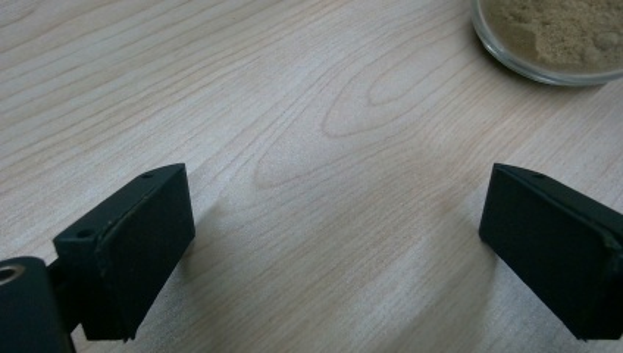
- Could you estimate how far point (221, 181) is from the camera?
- 14.0 cm from the camera.
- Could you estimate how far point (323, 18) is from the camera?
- 18.1 cm from the camera.
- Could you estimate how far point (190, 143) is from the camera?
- 14.7 cm from the camera.
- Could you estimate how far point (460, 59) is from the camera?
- 17.3 cm from the camera.
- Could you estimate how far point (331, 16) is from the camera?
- 18.1 cm from the camera.
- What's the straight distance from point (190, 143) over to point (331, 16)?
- Estimated: 10.7 cm.
